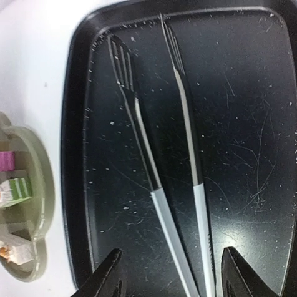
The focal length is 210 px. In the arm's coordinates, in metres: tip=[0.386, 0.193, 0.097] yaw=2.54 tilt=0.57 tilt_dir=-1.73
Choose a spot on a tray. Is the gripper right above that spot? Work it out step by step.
Tray: at (279, 156)
Going straight down, the gripper lands at: (202, 213)
Error right in the image ≈ 0.069 m
Error up in the image ≈ 0.048 m
Image right, in the arm's axes = (cos(yaw), sin(yaw)) = (cos(2.54), sin(2.54)) = (-0.824, 0.566)
Image up, in the arm's axes = (-sin(yaw), cos(yaw)) = (-0.566, -0.824)
Move = error right · image right + error up · image up = 0.069 · (-0.824, 0.566) + 0.048 · (-0.566, -0.824) = (-0.084, 0.000) m
Target = tip + move = (0.386, 0.193) + (-0.084, 0.000) = (0.302, 0.193) m
Length of the move = √((-0.084)² + 0.000²) = 0.084 m
Lined up (within 0.02 m)? 0.084 ≥ 0.02, so no
